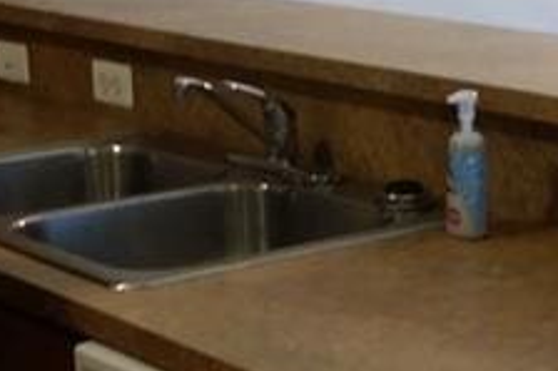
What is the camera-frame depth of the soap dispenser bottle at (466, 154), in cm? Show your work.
Edge pixels: (467, 88), (467, 239)
Physical span parallel to the image plane: about 18.7 cm
Span in pixels = 239 - 88 = 151 px
Focal length: about 1640 px
Distance = focal length * physical span / span in pixels = 1640 * 18.7 / 151 = 203.1 cm
